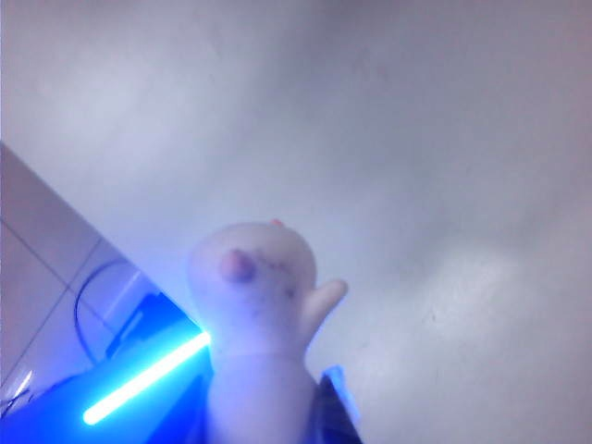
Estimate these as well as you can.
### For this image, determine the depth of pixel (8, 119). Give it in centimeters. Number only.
22.8

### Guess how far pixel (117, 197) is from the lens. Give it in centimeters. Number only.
21.8

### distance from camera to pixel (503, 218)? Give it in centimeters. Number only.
17.3

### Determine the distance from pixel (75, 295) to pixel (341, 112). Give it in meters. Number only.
1.186

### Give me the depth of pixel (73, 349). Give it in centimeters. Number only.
118.5

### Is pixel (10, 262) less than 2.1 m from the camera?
Yep

